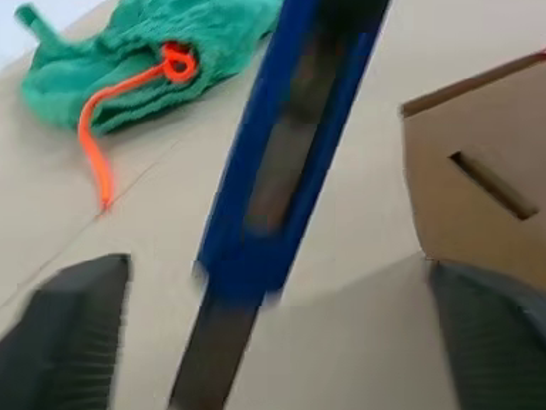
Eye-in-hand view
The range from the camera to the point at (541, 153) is 0.150 m.
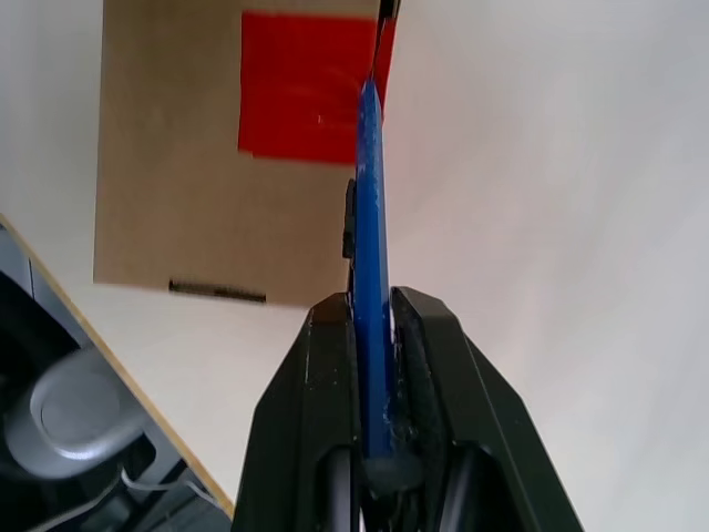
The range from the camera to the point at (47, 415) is 0.343 m.
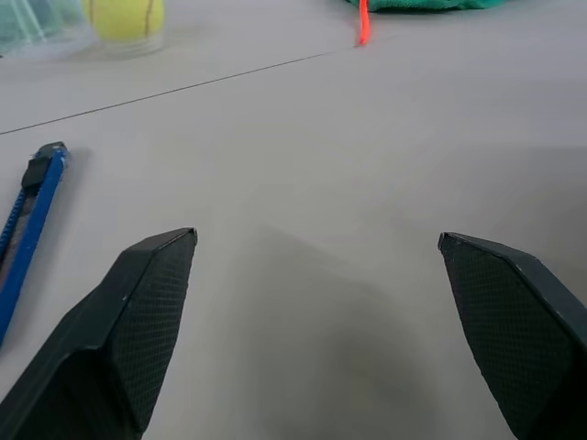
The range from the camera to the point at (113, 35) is 0.295 m.
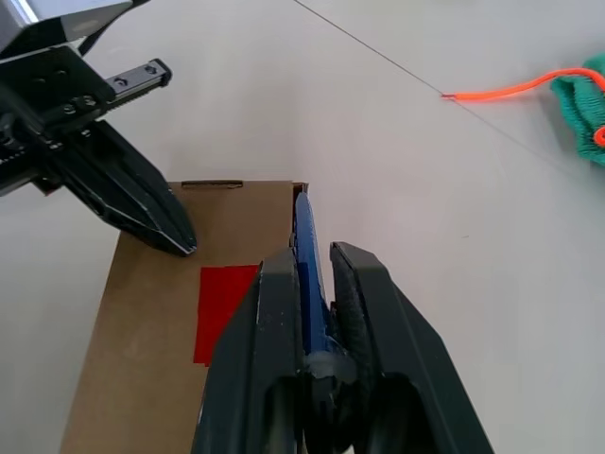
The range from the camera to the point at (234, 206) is 0.178 m.
